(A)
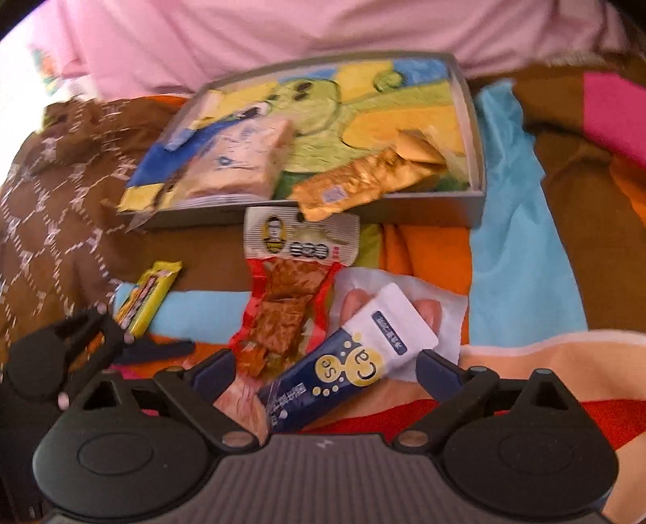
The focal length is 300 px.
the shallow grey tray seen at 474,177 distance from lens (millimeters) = 175
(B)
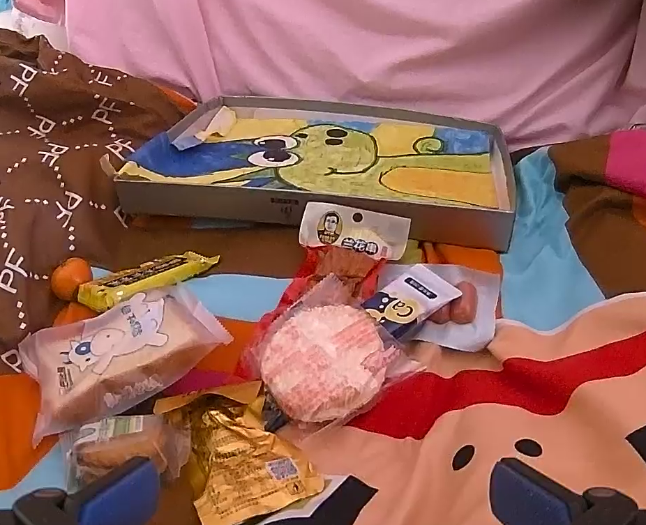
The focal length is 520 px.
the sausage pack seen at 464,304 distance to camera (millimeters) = 326
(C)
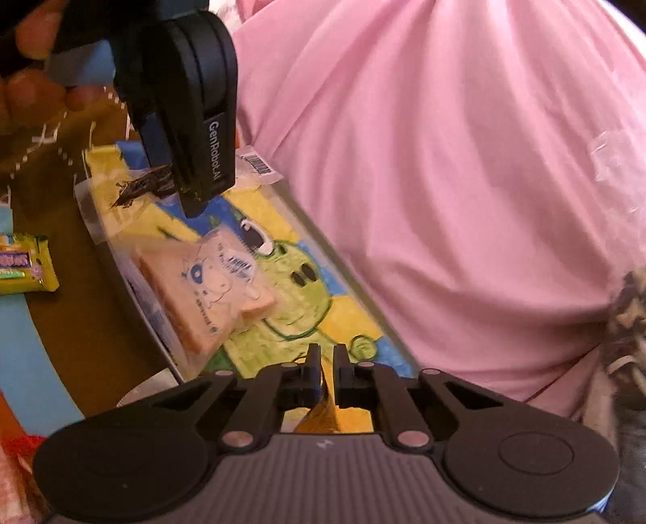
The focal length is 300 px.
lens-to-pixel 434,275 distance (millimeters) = 334
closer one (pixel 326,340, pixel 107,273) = pixel 107,273
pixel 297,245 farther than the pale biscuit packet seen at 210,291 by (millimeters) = 169
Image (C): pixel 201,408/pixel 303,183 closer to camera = pixel 201,408
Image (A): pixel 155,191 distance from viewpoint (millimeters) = 284
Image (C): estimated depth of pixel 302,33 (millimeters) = 330
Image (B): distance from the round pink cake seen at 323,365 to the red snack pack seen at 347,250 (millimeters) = 116
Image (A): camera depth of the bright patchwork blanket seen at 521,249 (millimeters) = 167
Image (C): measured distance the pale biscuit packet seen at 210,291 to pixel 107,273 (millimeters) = 74
